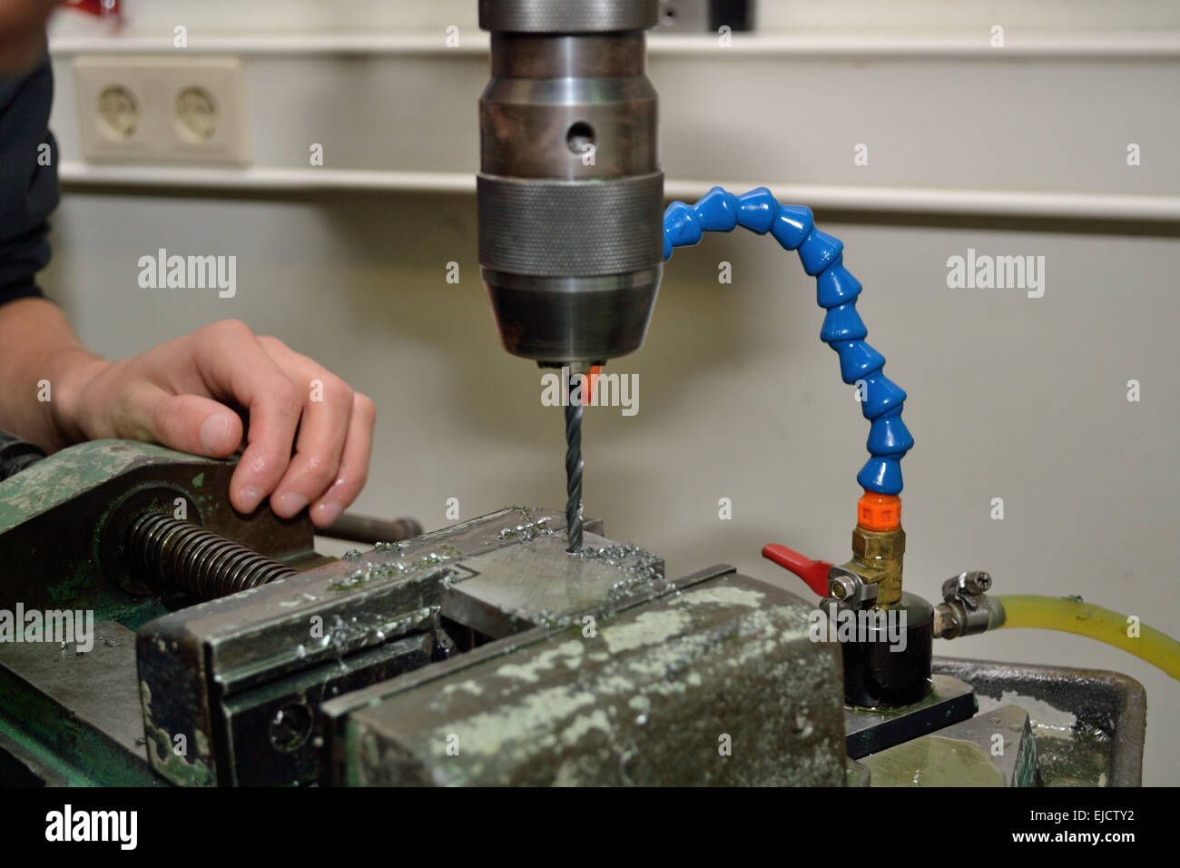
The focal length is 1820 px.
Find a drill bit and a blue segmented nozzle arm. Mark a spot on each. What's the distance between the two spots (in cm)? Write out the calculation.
Drill bit: pixel (573, 468), depth ≈ 54.8 cm
Blue segmented nozzle arm: pixel (829, 298), depth ≈ 60.5 cm
Offset across the image ≈ 10.1 cm
Depth offset = 60.5 − 54.8 = 5.7 cm
Straight-line distance = √(offset across the image² + depth offset²) = √(10.1² + 5.7²) = 11.6 cm
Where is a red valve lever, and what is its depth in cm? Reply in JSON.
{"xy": [801, 567], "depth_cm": 65.2}
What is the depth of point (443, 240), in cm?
97.1
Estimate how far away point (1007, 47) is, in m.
0.803
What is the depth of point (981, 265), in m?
0.862
